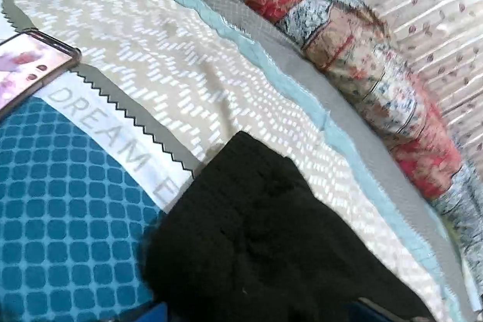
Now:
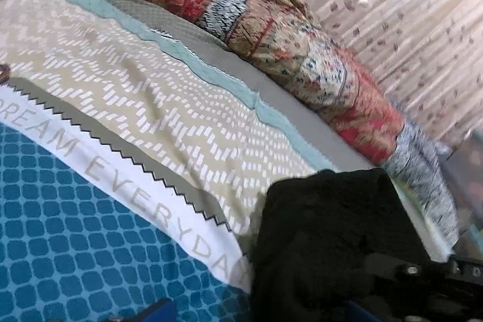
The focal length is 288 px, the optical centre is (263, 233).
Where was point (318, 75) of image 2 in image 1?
[388, 102]
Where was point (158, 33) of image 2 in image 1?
[237, 30]
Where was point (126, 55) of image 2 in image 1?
[206, 58]
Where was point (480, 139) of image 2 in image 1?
out of view
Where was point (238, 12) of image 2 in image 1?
[320, 22]
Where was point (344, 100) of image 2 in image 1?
[409, 131]
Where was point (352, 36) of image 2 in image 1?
[426, 61]
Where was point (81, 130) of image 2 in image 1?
[154, 141]
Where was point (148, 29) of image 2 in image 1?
[227, 25]
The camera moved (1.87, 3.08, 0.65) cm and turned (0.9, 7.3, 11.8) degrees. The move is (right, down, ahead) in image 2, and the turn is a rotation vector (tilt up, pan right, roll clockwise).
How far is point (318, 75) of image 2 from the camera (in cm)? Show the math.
Match in image 1: (388, 102)
Lens distortion: too large to triangulate
Depth ≈ 60.5 cm
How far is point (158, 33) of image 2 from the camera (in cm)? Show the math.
Match in image 1: (237, 30)
Lens distortion: too large to triangulate
Depth ≈ 37.6 cm
